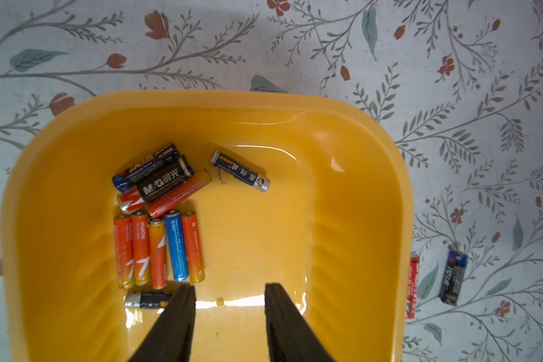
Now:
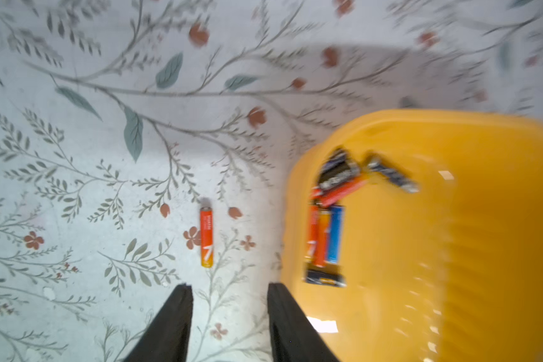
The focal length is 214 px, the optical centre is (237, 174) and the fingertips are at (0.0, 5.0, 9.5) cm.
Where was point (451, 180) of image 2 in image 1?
[310, 173]
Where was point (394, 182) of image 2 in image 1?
[244, 180]
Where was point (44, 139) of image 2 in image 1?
out of view
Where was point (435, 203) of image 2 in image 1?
[294, 200]
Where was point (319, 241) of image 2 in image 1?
[153, 258]
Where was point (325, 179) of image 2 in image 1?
[147, 184]
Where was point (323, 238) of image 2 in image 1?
[157, 254]
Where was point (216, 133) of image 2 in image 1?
[8, 128]
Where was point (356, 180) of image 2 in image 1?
[191, 181]
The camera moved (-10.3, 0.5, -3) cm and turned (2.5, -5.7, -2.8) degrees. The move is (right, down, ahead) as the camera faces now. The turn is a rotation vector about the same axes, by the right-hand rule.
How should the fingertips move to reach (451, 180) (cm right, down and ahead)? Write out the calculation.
Match in image 1: (310, 173)
Lens distortion: small
With the camera's turn undone = (310, 173) rotated by (-2.5, 5.7, 2.8) degrees = (335, 187)
Shift in x = 335 − 451 = -116 px
Pixels from centre = 335 − 237 = 98 px
Depth = (focal length × move right − pixels from centre × move ahead) ÷ shift = (214 × (-10.3) − 98 × (-3)) ÷ (-116) = (-2204.2 − (-294)) ÷ (-116) = -1910.2 ÷ (-116) = 16.5 cm
Right of the camera ≈ 16.7 cm
Down from the camera ≈ 0.5 cm
From the fingertips = (right, down, depth) − fingertips = (16.7, 0.5, 16.5) − (0.0, 5.0, 9.5) = (16.7, -4.5, 7.0) cm
If I closed now, would that point be between the fingertips? no
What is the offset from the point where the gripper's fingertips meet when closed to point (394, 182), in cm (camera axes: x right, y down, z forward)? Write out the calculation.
Match in image 1: (244, 180)
Lens distortion: small
With the camera's turn undone = (244, 180) rotated by (-2.5, 5.7, 2.8) degrees = (265, 190)
Shift in x = 265 − 394 = -129 px
Pixels from centre = 265 − 237 = 28 px
Depth = (focal length × move right − pixels from centre × move ahead) ÷ shift = (214 × (-10.3) − 28 × (-3)) ÷ (-129) = (-2204.2 − (-84)) ÷ (-129) = -2120.2 ÷ (-129) = 16.4 cm
Right of the camera = (x − centre x) × depth ÷ focal length = (394 − 237) × 16.4 ÷ 214 = 12.0 cm
Down from the camera = (y − centre y) × depth ÷ focal length = (182 − 174) × 16.4 ÷ 214 = 0.6 cm
From the fingertips = (right, down, depth) − fingertips = (12.0, 0.6, 16.4) − (0.0, 5.0, 9.5) = (12.0, -4.4, 6.9) cm
If I closed now, would that point be between the fingertips? no
